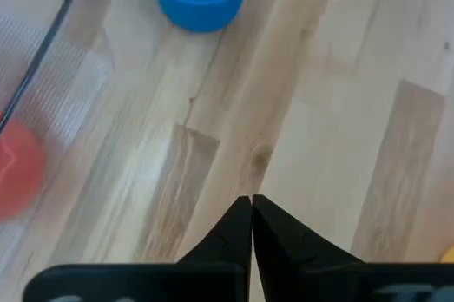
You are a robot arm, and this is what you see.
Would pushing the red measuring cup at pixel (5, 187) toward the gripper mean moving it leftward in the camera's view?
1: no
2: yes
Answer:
1
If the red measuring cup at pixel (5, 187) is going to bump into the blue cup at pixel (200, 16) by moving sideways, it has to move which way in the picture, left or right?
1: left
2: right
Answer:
2
